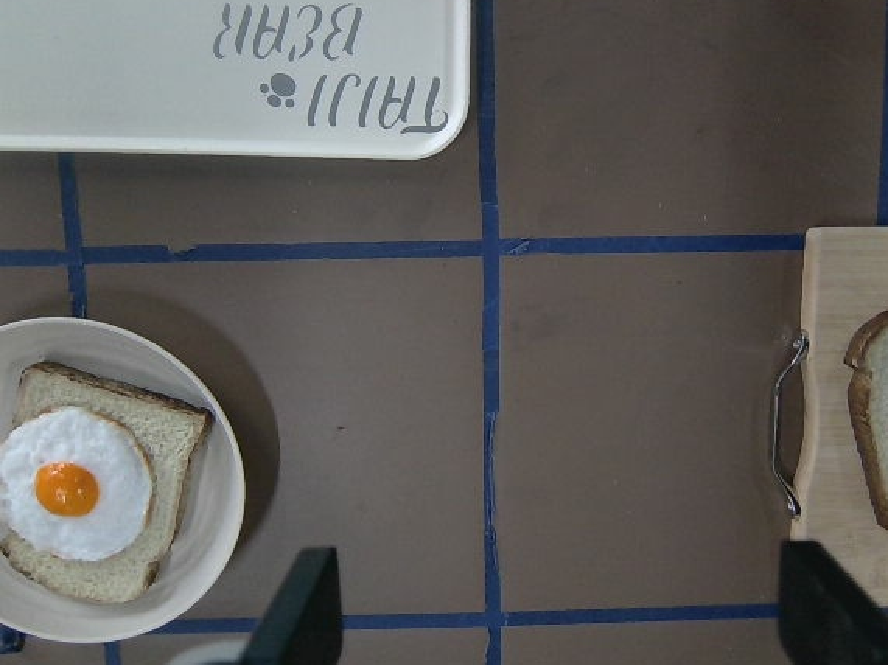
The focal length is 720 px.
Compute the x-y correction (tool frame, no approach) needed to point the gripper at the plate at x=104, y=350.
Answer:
Left: 0.244 meters, then up: 0.005 meters
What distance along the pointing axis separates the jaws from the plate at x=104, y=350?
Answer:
Roughly 0.262 meters
